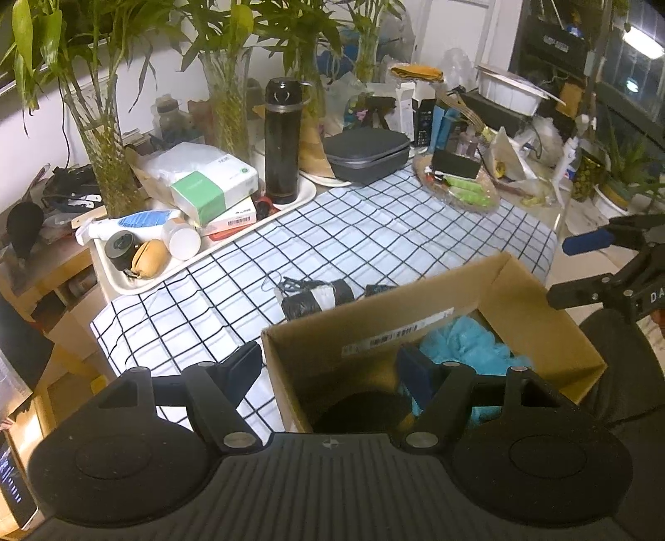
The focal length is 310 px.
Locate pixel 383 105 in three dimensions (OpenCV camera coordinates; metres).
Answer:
(0.142, -0.451, 0.716)

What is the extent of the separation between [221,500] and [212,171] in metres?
0.531

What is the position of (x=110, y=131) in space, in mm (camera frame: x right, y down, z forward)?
(-373, -246, 381)

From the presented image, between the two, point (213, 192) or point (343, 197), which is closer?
point (213, 192)

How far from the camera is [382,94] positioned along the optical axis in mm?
717

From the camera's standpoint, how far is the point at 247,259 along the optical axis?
480 millimetres

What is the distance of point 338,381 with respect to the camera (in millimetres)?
291

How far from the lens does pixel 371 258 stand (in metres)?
0.504

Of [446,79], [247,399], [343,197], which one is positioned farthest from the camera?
[446,79]

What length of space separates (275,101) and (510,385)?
0.502m

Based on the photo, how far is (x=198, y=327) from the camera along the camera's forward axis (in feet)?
1.263

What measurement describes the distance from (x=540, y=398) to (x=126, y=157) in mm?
639

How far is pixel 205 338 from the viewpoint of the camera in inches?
14.75

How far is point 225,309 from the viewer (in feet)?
1.352

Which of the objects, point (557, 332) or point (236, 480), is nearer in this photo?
point (236, 480)

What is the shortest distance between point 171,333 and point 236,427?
363mm

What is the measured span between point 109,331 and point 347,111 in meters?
0.738

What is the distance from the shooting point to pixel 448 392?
0.081 m

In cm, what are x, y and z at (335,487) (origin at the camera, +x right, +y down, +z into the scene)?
(0.1, 3.7, 4.5)

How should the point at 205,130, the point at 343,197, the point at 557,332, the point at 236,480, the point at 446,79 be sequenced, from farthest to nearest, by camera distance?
the point at 446,79 → the point at 205,130 → the point at 343,197 → the point at 557,332 → the point at 236,480

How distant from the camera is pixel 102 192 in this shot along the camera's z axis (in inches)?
17.12

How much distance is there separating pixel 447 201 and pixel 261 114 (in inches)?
17.43

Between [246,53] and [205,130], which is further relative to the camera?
[205,130]
